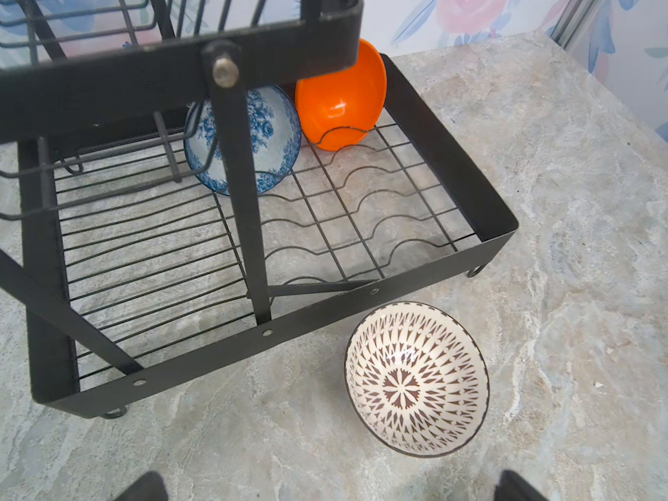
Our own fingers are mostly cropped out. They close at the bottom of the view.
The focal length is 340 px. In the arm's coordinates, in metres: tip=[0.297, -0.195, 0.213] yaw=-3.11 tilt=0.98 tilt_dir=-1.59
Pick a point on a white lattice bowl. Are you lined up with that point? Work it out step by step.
White lattice bowl: pixel (416, 378)
Where the gripper would land, going straight down: (308, 497)
Gap right in the picture: about 0.097 m
Gap up in the picture: about 0.087 m
Picture right, in the arm's axes = (cos(yaw), sin(yaw)) = (cos(-3.11), sin(-3.11)) = (-1.000, -0.032)
Picture up, in the arm's axes = (-sin(yaw), cos(yaw)) = (0.032, -1.000)
Move = gap right * picture right + gap up * picture up = 0.097 * (-1.000, -0.032) + 0.087 * (0.032, -1.000) = (-0.094, -0.090) m
Goal = tip + move = (0.297, -0.195) + (-0.094, -0.090) = (0.203, -0.285) m
Distance to move = sqrt((-0.094)^2 + (-0.090)^2) = 0.130 m
Lined up (within 0.02 m)? 0.130 >= 0.02, so no
